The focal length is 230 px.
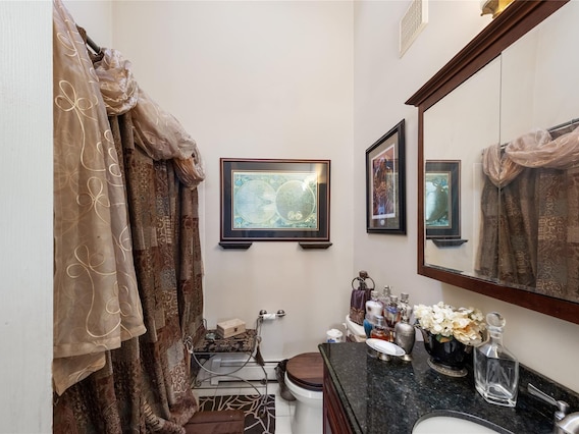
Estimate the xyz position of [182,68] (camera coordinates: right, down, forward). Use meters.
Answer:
(-0.88, -1.21, 1.82)

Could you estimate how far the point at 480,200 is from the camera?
74cm

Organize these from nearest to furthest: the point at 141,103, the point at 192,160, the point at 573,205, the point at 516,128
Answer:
1. the point at 573,205
2. the point at 516,128
3. the point at 141,103
4. the point at 192,160

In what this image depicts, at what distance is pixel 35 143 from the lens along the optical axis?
1.12ft

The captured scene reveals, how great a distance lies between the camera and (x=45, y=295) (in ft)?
1.17

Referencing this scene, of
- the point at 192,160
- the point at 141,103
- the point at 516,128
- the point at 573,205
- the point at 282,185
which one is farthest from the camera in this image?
the point at 282,185

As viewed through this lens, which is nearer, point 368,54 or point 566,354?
point 566,354

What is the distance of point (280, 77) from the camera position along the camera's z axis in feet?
6.20

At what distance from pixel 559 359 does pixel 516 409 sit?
16 centimetres

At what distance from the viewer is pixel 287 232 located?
6.16 feet

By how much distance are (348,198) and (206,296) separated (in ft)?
4.70

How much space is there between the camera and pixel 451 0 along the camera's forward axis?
0.90 meters

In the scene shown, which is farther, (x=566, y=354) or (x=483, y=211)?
(x=483, y=211)

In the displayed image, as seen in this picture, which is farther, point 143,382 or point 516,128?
point 143,382

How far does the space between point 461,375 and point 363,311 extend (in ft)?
2.37

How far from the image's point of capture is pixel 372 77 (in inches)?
62.7

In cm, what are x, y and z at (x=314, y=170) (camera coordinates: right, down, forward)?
(20, -39, 191)

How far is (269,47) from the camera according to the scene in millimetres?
1877

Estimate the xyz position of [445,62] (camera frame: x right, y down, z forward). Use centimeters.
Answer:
(63, -62, 94)

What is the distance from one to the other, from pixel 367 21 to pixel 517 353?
2.05 metres

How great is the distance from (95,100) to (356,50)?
6.30ft

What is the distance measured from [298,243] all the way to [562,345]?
1.45 meters

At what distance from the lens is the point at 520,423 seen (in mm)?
549
